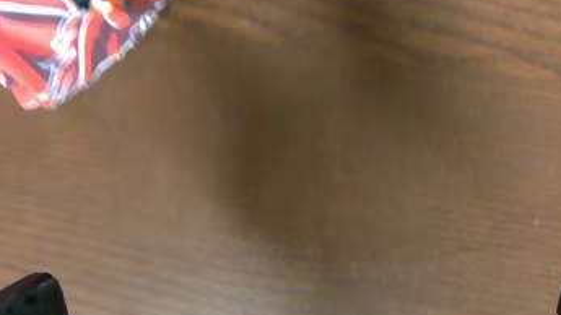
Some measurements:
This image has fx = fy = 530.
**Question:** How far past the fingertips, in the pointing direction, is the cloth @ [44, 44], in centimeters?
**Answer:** 18.8

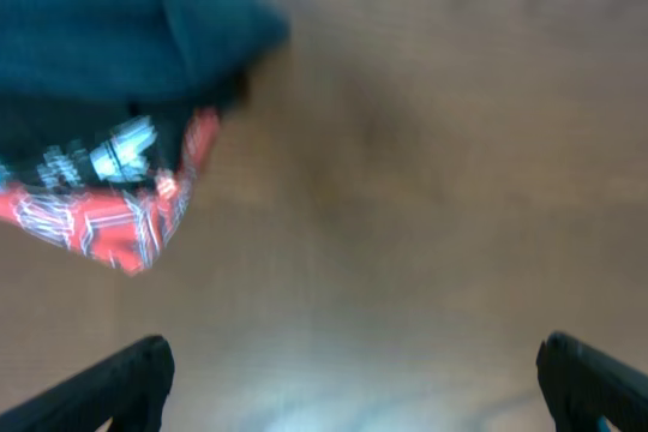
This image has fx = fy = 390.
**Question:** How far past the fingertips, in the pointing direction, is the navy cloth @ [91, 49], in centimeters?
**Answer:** 22.9

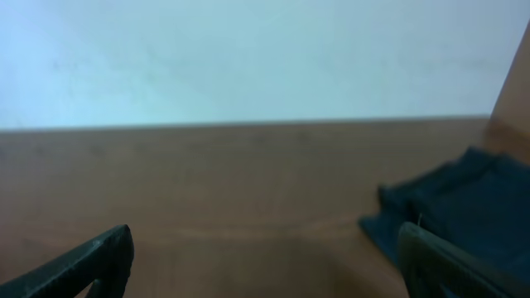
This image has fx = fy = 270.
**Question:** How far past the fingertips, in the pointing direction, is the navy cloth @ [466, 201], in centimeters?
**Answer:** 21.8

